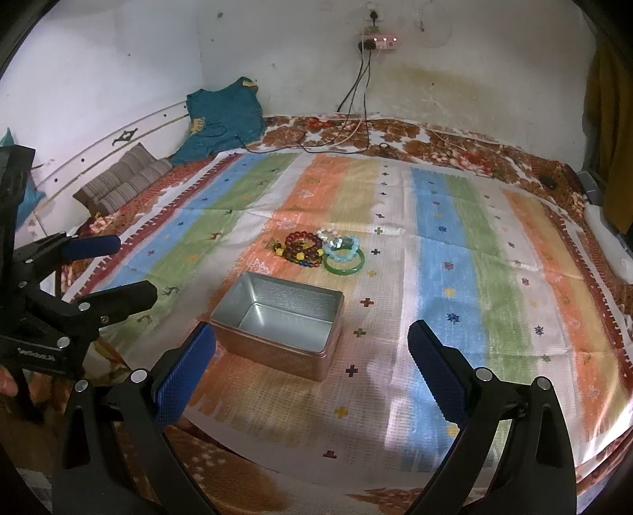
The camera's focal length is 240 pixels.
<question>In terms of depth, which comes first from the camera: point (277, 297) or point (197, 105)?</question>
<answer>Point (277, 297) is closest.</answer>
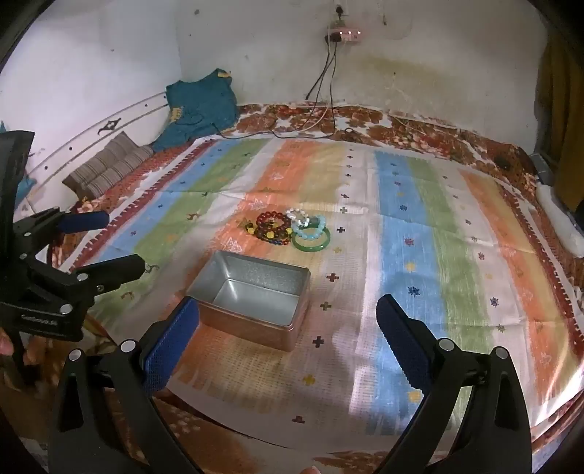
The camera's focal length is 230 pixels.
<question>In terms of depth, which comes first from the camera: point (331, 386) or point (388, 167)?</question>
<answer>Point (331, 386) is closest.</answer>
